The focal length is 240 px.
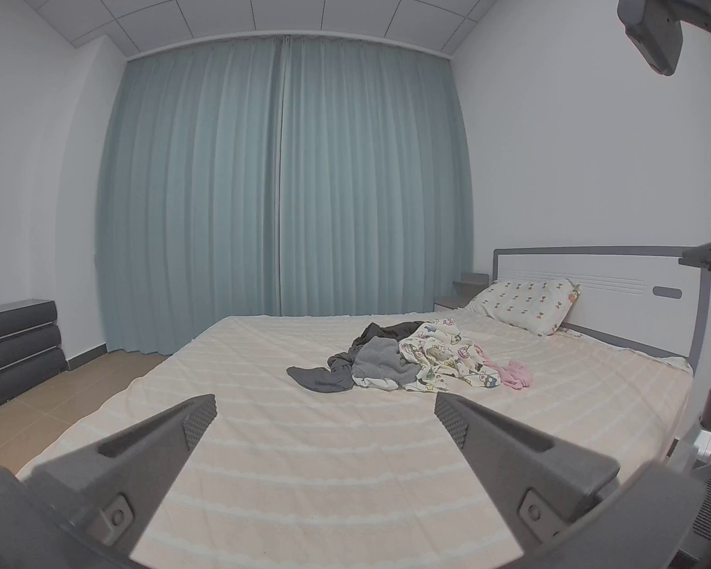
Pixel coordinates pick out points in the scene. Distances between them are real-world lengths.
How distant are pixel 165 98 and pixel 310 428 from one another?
8.429 feet

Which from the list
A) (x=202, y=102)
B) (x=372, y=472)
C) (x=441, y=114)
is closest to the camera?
(x=372, y=472)

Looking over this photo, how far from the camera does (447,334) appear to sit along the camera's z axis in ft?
2.660

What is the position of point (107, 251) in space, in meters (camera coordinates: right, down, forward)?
(-2.039, -0.275, 1.303)

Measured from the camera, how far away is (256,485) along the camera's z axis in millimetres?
285

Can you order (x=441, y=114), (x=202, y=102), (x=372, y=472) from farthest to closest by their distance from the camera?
(x=441, y=114) > (x=202, y=102) > (x=372, y=472)

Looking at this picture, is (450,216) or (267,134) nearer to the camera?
(267,134)

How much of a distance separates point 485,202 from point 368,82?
56.90 inches

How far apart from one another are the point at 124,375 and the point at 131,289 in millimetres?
701

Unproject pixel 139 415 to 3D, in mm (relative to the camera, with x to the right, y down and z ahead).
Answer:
(-498, 320, 370)

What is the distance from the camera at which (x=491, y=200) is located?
174.9 cm

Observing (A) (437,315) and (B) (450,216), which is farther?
(B) (450,216)

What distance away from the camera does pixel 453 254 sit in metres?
2.018

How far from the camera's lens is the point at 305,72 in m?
1.537

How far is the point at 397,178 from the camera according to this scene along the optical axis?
70.87 inches

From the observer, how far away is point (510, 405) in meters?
0.519

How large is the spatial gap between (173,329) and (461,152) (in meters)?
2.926

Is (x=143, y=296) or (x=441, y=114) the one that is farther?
(x=441, y=114)

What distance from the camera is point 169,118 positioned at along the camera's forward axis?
131.1 centimetres

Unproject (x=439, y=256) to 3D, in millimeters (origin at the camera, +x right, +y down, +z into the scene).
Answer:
(726, -238, 1983)

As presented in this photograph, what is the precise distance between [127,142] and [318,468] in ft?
8.405

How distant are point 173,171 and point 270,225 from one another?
3.042 ft

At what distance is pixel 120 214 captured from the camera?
130.2 cm
